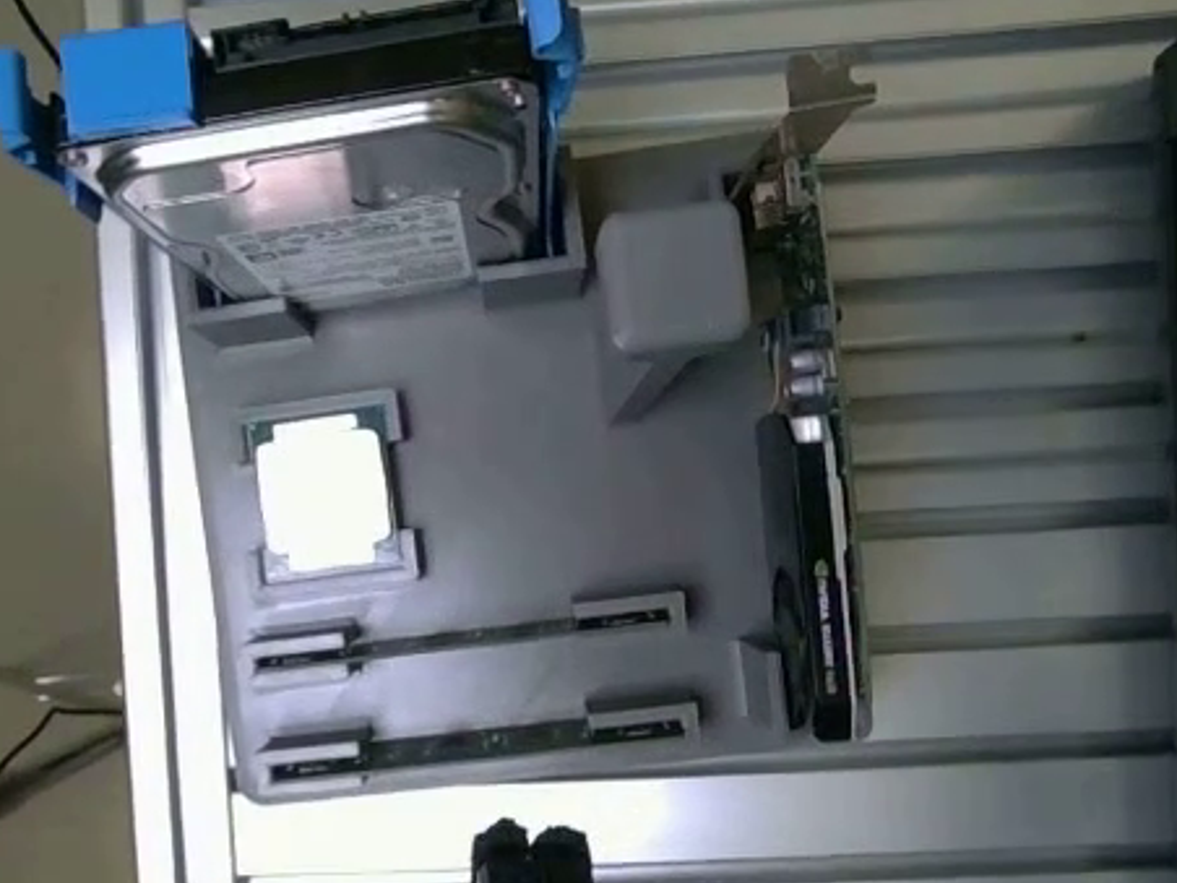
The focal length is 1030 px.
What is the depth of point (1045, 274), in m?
0.341
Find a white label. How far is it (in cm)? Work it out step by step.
Location: (407, 246)
Opposite edges: (253, 275), (463, 236)
Size in pixels = √((463 − 253)² + (275 − 236)²) = 214 px
Real size ≈ 6.2 cm
Depth = focal length × real size ÷ size in pixels = 1030 × 6.2 ÷ 214 = 29.8 cm
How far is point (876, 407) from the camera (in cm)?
34.9
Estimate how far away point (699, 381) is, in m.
0.341
